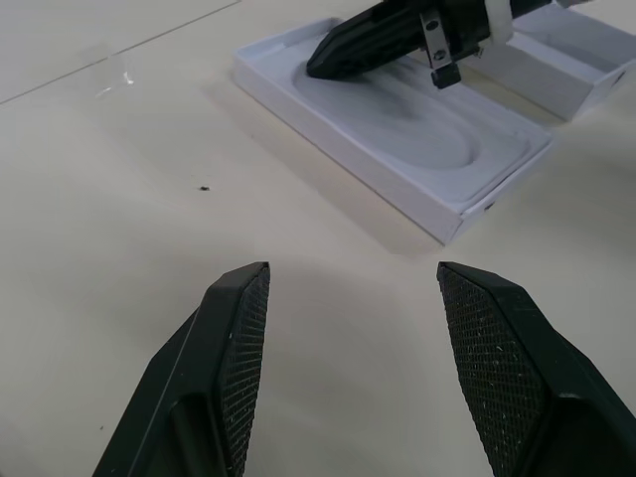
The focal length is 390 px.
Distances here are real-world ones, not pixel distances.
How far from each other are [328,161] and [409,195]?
0.177ft

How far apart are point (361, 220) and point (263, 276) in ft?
0.359

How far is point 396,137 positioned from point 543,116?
0.123 metres

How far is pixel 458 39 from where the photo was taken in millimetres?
208

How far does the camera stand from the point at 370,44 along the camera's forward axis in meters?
0.226

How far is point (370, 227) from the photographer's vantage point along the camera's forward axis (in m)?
0.197

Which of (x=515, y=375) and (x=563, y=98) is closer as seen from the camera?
(x=515, y=375)

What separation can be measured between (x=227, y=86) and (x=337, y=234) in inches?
5.32

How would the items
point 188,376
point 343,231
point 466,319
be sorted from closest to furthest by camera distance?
point 188,376 < point 466,319 < point 343,231

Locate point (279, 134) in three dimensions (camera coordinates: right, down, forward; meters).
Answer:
(-0.023, -0.062, 0.232)

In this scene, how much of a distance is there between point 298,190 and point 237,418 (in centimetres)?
15.0

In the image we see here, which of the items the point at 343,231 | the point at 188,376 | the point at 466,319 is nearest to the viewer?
the point at 188,376

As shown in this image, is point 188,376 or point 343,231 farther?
point 343,231

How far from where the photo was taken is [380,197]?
8.25 inches

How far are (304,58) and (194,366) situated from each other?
0.245m

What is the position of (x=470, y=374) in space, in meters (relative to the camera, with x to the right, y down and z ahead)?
(0.032, 0.028, 0.082)

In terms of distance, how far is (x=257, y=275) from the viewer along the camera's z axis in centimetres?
9.0

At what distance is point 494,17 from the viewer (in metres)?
0.199

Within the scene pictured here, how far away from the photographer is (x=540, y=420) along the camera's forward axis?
58 millimetres

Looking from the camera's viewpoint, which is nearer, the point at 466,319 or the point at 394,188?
the point at 466,319

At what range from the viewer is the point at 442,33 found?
0.207 meters

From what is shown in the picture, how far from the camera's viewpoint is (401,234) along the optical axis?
0.644ft

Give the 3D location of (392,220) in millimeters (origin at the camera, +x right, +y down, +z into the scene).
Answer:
(38, -10, 202)
